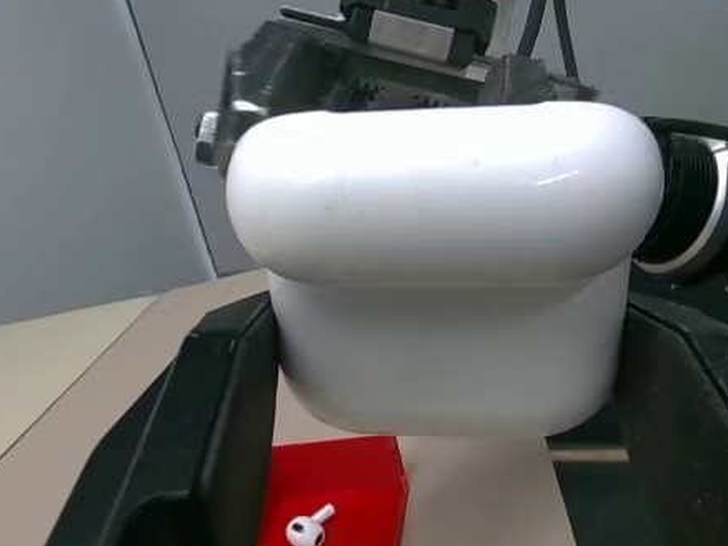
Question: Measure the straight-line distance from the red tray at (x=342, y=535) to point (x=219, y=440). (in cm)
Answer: I get 26.5 centimetres.

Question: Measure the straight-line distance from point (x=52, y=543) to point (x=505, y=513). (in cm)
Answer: I get 27.3 centimetres.

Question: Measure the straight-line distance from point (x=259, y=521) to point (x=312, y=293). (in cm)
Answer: I get 3.0 centimetres.

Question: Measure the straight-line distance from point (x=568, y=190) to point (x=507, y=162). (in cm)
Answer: I get 0.7 centimetres.

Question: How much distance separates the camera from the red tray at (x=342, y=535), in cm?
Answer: Looks like 31.0 centimetres.

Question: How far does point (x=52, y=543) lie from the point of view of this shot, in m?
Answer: Point (x=52, y=543) sits about 0.060 metres away.

